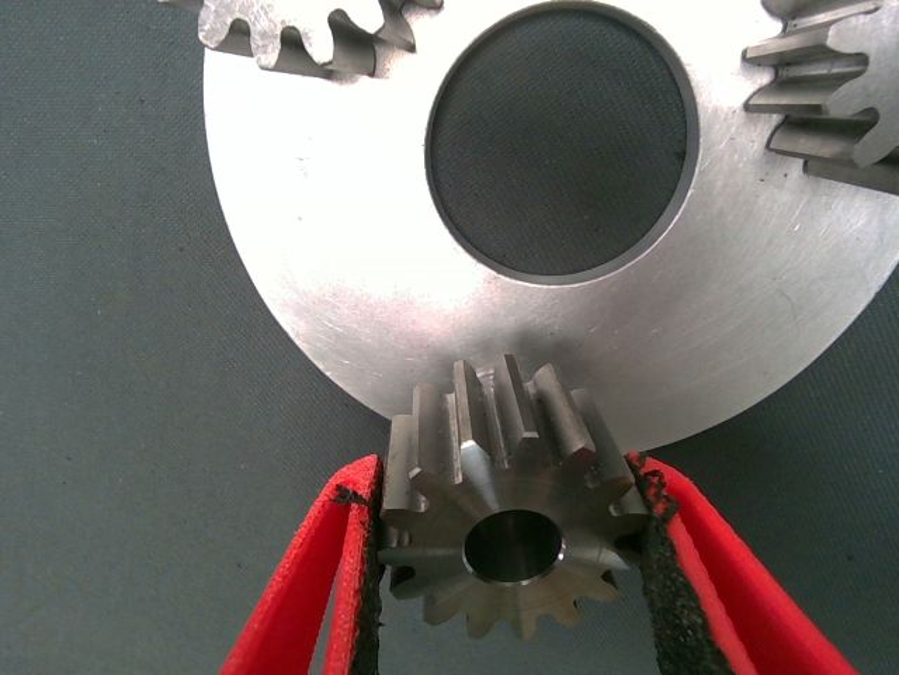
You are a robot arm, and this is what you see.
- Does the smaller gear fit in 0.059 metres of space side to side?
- Yep.
